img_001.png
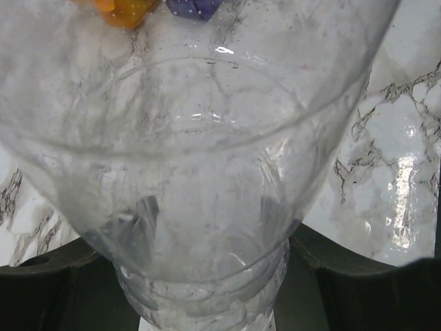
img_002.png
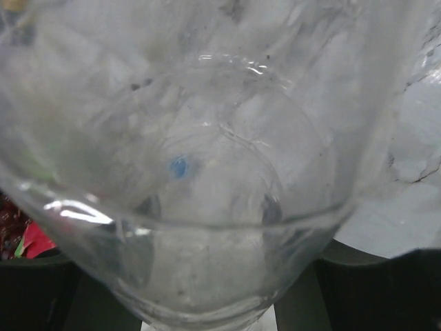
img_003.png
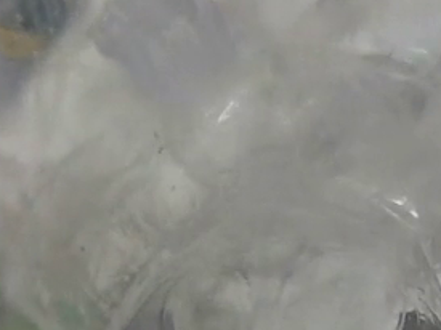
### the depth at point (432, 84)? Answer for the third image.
0.333m

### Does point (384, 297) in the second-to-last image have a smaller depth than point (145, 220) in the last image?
yes

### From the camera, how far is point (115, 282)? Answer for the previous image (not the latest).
0.084m

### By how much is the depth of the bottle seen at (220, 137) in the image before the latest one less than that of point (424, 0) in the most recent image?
0.079m

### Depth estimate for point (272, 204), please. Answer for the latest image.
0.331m

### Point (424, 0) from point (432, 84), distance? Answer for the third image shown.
0.060m

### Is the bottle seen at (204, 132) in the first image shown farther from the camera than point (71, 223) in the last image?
no

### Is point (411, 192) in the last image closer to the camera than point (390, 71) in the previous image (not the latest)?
no

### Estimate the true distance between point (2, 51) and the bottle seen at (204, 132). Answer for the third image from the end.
0.307m

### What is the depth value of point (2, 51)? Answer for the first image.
0.382m

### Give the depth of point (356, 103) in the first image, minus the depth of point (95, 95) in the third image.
-0.135m

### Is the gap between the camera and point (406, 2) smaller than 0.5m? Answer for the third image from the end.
yes

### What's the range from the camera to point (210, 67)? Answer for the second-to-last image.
0.281m

